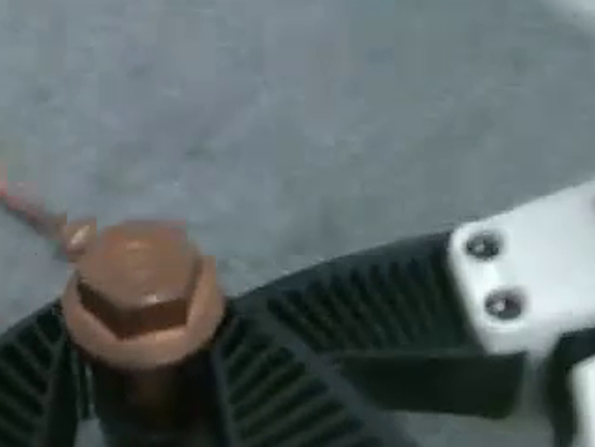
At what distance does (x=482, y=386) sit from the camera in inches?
5.34

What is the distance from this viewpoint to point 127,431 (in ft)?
0.39

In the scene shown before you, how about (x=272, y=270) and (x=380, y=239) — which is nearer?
(x=272, y=270)

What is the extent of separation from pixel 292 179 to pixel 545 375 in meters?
0.30

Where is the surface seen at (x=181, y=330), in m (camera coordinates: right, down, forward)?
(-0.015, 0.014, 0.110)

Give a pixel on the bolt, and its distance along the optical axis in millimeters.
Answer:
[140, 293], 104 millimeters

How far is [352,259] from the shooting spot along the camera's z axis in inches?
5.70

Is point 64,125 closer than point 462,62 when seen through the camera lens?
Yes

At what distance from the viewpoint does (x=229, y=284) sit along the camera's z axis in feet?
1.19

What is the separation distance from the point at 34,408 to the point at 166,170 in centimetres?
30.3

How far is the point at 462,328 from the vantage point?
0.437 feet

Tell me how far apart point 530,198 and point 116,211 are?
23.9cm

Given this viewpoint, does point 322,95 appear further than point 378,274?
Yes

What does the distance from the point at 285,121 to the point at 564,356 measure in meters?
0.34

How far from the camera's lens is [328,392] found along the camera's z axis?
100 mm

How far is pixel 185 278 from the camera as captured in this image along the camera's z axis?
0.11m

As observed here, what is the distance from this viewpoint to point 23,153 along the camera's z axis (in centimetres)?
37.1

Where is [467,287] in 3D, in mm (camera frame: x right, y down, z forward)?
(25, 9, 131)
